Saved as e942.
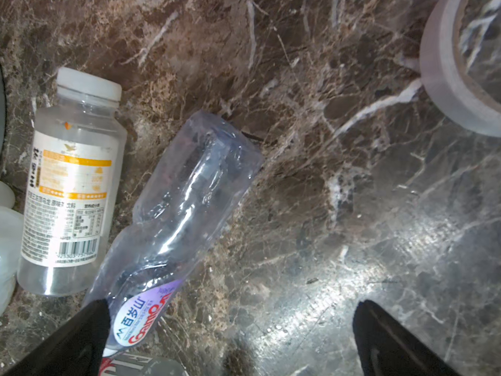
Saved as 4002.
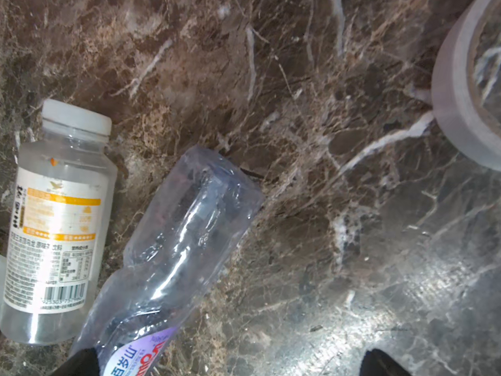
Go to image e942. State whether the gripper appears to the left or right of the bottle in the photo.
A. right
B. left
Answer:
A
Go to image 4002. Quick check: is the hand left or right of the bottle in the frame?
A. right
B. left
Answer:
A
